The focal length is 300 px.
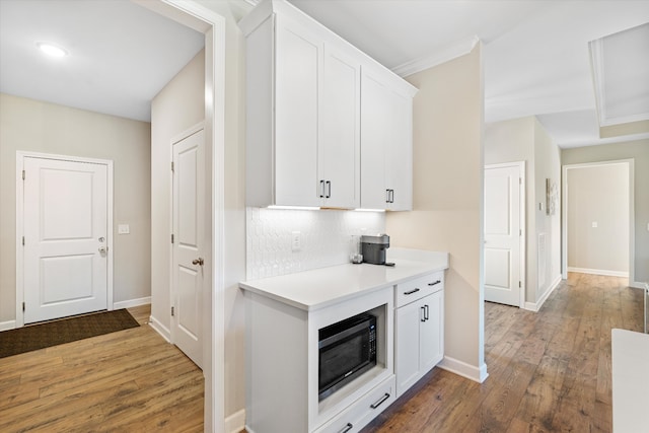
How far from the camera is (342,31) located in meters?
2.38

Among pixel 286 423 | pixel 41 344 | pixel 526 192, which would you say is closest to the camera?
pixel 286 423

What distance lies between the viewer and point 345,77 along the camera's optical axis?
218 centimetres

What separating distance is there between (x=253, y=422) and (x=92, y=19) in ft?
9.98

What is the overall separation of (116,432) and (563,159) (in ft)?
26.6

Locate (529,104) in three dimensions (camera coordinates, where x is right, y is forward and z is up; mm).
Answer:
(2669, 3900, 1450)

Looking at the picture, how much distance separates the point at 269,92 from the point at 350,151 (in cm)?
73

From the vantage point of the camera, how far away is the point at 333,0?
202cm

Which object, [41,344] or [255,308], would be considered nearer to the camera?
[255,308]

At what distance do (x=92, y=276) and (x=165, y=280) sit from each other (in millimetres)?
1632

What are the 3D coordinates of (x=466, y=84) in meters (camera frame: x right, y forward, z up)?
(1.22, 2.56, 1.13)

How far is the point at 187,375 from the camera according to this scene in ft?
8.31

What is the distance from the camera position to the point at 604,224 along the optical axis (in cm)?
669

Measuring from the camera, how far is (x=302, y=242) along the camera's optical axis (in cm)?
233

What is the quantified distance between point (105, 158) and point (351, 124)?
149 inches

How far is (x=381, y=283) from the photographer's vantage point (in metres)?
1.94

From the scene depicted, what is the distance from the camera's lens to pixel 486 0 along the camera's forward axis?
204 centimetres

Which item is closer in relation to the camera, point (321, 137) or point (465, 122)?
point (321, 137)

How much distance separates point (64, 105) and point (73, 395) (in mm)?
3513

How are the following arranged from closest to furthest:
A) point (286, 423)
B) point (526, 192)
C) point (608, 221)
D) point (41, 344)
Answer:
point (286, 423), point (41, 344), point (526, 192), point (608, 221)

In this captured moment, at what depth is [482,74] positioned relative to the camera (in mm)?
2520

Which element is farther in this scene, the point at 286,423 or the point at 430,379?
the point at 430,379

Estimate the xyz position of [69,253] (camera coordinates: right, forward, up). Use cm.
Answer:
(-332, 390, -48)
